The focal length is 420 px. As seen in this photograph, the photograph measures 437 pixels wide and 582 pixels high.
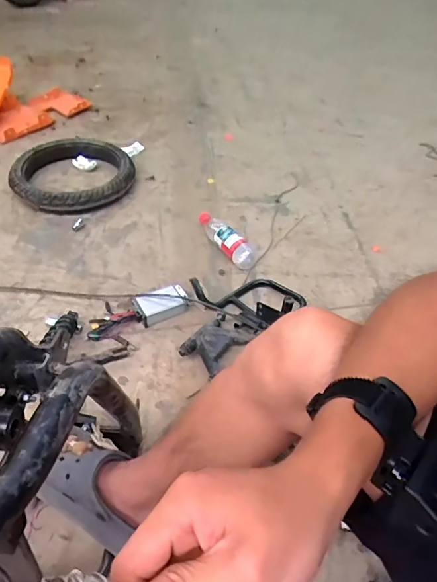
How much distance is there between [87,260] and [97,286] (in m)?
0.09

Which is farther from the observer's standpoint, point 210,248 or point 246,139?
point 246,139

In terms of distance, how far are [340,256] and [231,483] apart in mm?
963

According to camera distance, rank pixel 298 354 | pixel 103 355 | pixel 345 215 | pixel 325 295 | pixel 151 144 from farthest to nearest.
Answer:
pixel 151 144
pixel 345 215
pixel 325 295
pixel 103 355
pixel 298 354

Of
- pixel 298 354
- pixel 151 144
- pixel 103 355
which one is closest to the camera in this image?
pixel 298 354

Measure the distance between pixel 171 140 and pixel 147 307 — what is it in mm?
659

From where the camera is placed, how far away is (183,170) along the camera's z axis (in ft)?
4.25

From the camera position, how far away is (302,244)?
111.8 centimetres

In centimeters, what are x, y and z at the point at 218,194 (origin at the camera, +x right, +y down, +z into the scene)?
(0.1, -27.9, 120.6)

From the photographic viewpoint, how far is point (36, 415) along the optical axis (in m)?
0.32

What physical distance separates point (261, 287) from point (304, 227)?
0.856 ft

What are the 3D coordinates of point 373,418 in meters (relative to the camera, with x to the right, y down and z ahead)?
(0.095, 0.078, 0.257)

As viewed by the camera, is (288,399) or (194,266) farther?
(194,266)

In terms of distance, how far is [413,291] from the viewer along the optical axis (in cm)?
33.4

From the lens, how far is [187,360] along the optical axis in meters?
0.89

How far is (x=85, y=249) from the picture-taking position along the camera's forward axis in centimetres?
106.7

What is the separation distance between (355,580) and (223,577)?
59.1 cm

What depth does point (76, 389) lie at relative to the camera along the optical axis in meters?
0.36

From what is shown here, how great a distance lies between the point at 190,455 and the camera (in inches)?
19.08

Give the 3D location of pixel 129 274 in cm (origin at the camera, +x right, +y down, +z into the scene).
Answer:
(-21.9, -4.2, 103.2)

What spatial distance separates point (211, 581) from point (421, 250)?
3.701 ft

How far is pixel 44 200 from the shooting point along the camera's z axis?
3.641 feet

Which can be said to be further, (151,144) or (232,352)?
(151,144)
